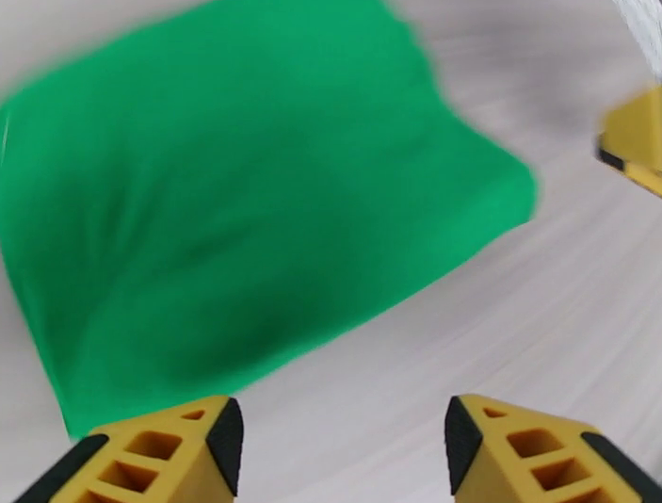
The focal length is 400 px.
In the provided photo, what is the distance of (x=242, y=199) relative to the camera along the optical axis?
0.186 meters

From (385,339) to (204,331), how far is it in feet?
0.295

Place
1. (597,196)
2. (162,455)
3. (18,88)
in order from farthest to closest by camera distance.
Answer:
(597,196) > (18,88) > (162,455)

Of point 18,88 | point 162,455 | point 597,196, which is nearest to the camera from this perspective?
point 162,455

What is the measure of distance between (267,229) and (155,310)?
0.217 feet

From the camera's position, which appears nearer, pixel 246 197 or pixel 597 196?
pixel 246 197

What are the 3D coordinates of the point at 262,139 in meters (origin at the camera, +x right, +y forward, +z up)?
(-0.035, 0.194, 0.056)

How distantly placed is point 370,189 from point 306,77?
73 millimetres

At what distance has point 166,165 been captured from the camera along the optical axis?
0.178m

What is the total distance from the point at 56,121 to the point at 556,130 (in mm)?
342

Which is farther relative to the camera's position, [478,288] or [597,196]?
[597,196]

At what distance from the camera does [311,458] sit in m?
0.179

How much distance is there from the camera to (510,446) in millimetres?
64

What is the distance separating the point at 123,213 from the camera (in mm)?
170

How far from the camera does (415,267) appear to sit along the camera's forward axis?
0.678 feet

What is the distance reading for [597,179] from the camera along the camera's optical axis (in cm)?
27.1

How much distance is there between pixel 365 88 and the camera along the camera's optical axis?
0.216 meters

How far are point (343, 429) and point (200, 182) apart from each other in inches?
5.57

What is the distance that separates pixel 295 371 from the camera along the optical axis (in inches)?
7.26

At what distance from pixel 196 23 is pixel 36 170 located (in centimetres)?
12.5

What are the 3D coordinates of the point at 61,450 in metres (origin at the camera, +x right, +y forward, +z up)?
(-0.137, 0.143, -0.104)

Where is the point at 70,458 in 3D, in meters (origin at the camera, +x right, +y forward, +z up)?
(-0.049, 0.053, -0.040)

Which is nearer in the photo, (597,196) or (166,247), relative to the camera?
(166,247)
